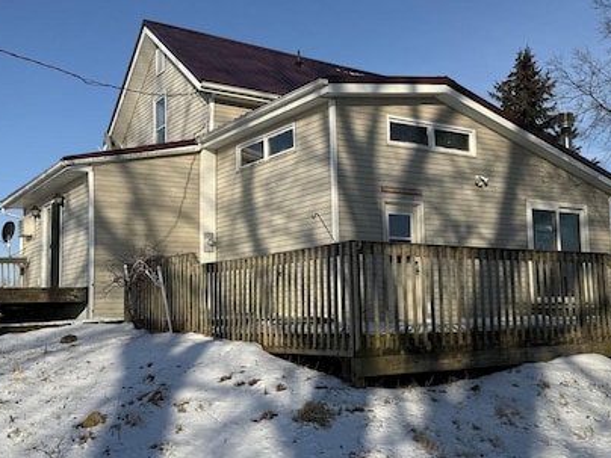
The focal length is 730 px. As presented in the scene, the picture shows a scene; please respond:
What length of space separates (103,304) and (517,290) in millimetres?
9514

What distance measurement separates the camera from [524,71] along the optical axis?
4027cm

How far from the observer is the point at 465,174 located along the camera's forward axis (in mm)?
14850

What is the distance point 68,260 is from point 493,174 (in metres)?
10.0

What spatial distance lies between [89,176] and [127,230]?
141cm

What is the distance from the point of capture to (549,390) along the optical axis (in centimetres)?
886

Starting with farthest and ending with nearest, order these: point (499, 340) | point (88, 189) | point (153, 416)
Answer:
point (88, 189), point (499, 340), point (153, 416)

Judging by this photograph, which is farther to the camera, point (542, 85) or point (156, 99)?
point (542, 85)

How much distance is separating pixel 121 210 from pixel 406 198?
21.0 ft

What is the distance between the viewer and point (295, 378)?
847cm

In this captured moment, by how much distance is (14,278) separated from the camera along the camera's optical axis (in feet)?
66.9

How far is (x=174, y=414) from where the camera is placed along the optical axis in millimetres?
7528

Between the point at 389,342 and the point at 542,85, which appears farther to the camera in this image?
the point at 542,85

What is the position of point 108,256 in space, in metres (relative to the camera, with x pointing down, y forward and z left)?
(0.59, 16.12, 4.27)

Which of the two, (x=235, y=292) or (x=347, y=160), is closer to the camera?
(x=235, y=292)

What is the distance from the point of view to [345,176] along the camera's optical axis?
43.2ft

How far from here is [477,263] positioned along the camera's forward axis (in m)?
9.72

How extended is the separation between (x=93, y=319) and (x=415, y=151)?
7648 millimetres

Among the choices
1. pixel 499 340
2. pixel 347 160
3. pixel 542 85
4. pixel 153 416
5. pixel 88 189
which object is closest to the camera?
pixel 153 416

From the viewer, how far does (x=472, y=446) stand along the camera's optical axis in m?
7.15

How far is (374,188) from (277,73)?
29.0ft

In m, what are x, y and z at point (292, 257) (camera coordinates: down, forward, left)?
(0.36, 9.30, 0.16)

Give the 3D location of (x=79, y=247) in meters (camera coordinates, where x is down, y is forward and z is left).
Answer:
(0.41, 16.93, 5.12)
